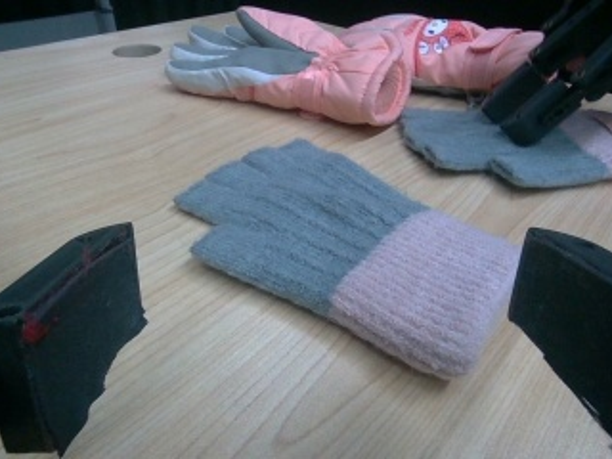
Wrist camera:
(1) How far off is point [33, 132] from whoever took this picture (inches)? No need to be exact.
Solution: about 11 inches
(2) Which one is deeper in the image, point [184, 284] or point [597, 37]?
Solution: point [597, 37]
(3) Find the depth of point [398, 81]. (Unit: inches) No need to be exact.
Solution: about 12 inches
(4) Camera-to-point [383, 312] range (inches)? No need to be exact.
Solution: about 6 inches
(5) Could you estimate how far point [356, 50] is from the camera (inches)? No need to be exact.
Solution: about 11 inches
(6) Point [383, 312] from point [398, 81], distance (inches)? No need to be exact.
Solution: about 8 inches
